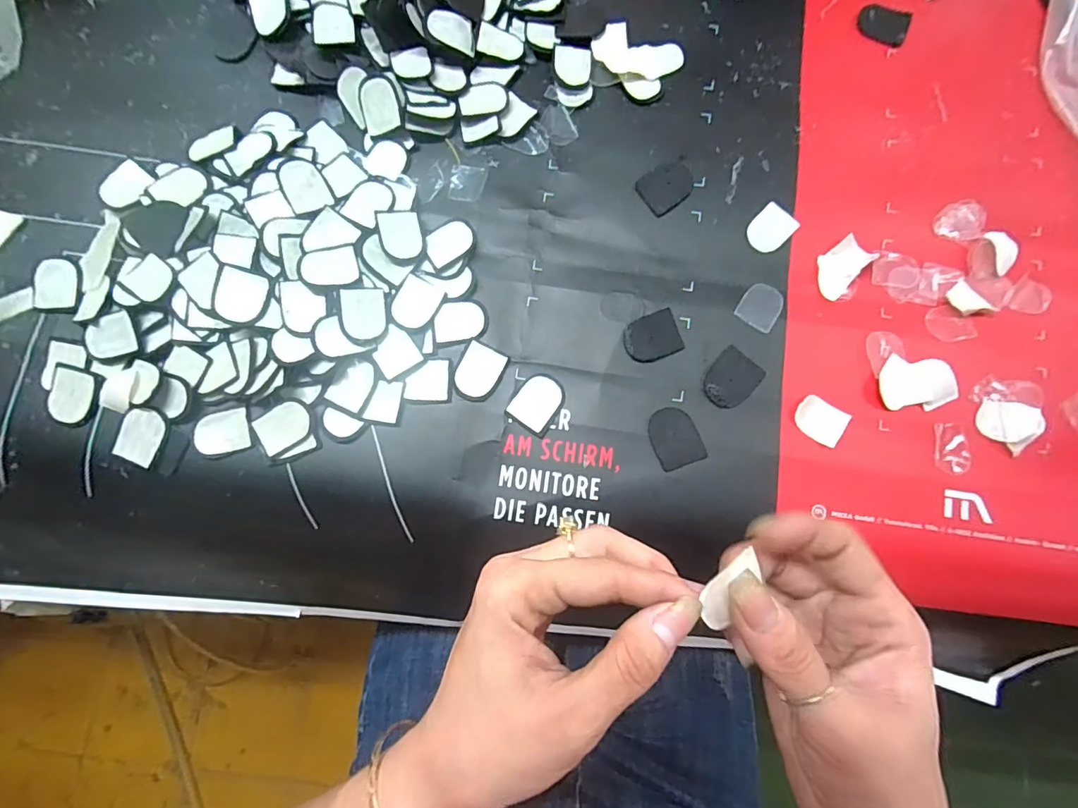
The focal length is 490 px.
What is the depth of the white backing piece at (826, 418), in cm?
28.8
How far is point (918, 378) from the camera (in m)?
0.290
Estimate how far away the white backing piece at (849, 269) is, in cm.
30.4
